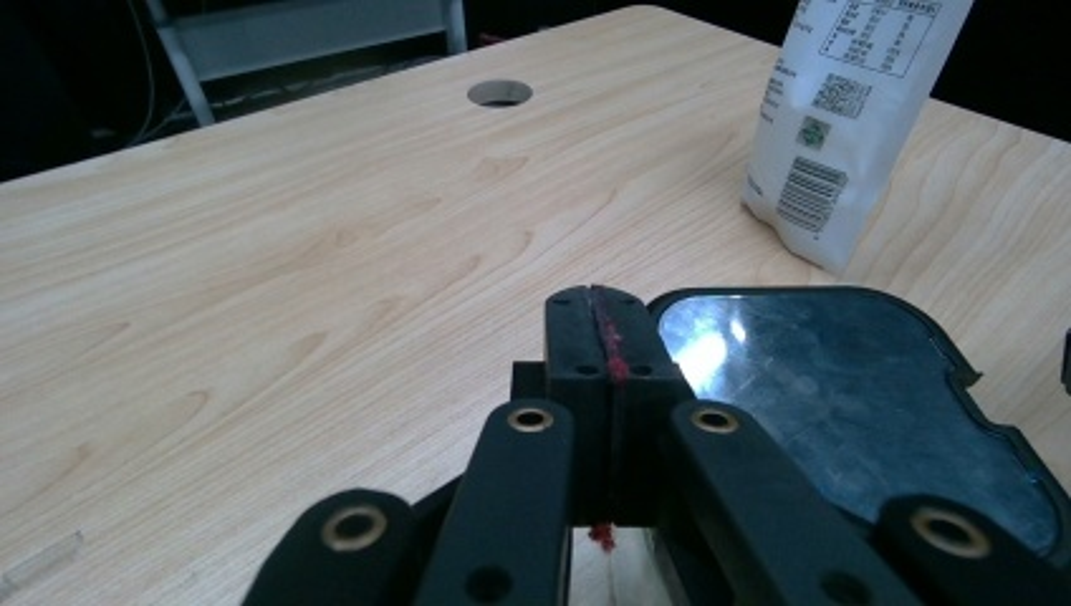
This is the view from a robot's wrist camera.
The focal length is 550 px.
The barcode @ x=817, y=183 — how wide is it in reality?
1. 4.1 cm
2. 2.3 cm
2

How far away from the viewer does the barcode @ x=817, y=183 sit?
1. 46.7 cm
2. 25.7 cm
2

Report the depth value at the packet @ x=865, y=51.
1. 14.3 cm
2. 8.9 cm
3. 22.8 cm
3

